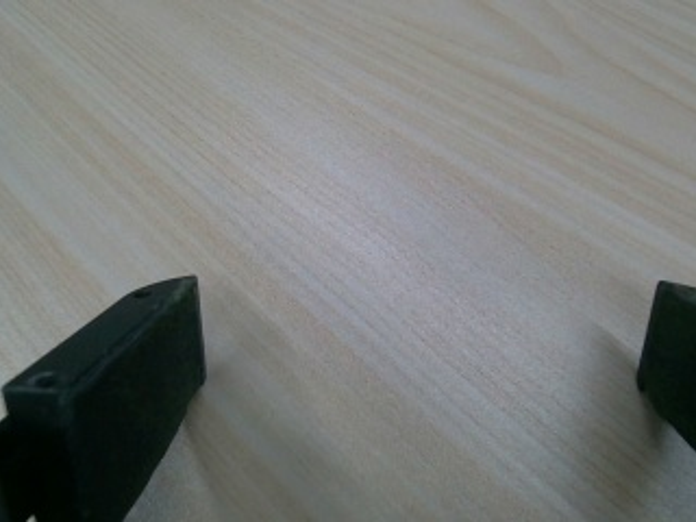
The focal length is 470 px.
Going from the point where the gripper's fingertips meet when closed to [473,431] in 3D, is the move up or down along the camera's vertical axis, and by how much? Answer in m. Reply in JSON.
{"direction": "down", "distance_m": 0.028}

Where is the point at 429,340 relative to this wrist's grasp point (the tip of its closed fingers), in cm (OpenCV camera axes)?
(0.3, 1.1, -1.0)

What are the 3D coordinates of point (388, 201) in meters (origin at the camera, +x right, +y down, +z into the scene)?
(0.010, -0.015, 0.119)

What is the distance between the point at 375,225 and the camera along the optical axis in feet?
0.38

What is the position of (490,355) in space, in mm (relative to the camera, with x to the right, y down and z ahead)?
(31, 20, 100)

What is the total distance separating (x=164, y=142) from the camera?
0.13 metres

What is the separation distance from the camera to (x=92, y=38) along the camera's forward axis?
6.03 inches

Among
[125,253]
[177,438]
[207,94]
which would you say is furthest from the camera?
[207,94]

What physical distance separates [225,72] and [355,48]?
40 millimetres

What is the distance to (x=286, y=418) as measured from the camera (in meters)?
0.10

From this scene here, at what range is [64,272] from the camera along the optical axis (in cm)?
11.4

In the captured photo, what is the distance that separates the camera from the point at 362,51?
14.5 centimetres

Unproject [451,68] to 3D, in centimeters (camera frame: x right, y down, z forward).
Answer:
(3.1, -5.8, 14.0)

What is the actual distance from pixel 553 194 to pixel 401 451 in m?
0.07

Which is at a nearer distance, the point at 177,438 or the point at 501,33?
the point at 177,438

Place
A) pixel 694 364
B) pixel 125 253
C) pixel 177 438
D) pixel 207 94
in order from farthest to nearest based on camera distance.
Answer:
pixel 207 94, pixel 125 253, pixel 177 438, pixel 694 364

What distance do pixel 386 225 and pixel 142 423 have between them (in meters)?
0.07

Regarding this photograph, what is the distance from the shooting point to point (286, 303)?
10.8 cm

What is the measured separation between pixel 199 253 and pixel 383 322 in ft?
0.15

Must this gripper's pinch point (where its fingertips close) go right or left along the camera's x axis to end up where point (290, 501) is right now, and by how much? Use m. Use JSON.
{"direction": "left", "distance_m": 0.026}

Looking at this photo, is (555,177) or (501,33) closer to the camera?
(555,177)

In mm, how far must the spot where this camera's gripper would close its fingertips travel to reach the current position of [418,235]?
13

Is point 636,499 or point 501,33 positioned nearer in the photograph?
point 636,499

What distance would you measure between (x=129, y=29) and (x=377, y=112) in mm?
87

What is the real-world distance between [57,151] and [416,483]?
12.4 cm

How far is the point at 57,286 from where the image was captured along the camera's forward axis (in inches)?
4.41

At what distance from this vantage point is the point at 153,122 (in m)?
0.14
